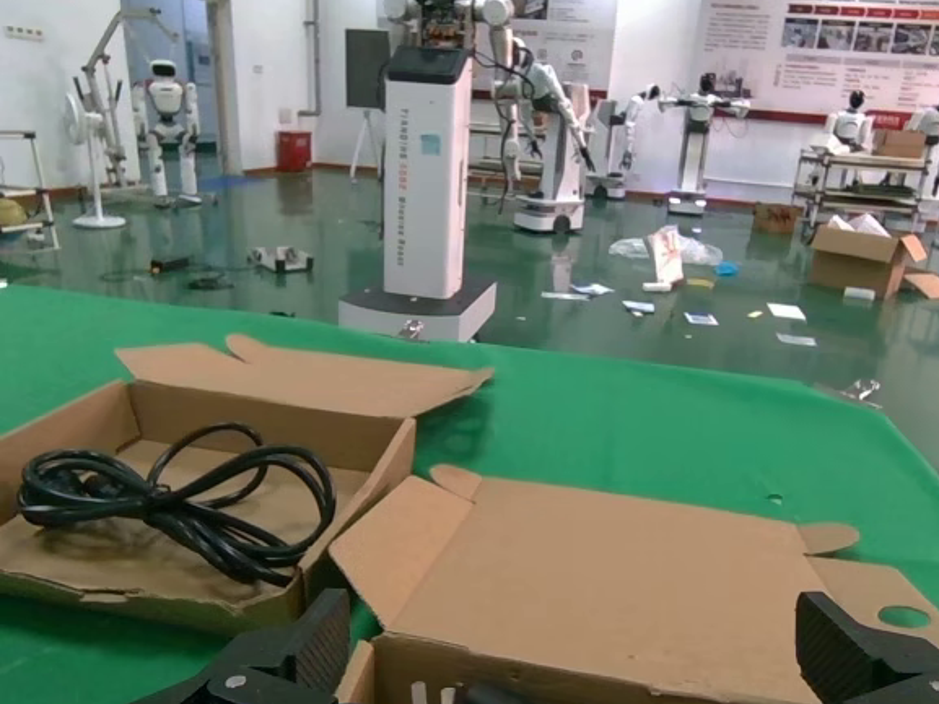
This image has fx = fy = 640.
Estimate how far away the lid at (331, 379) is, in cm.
56.9
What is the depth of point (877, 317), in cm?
402.1
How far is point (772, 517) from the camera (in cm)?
48.9
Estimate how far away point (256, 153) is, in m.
6.851
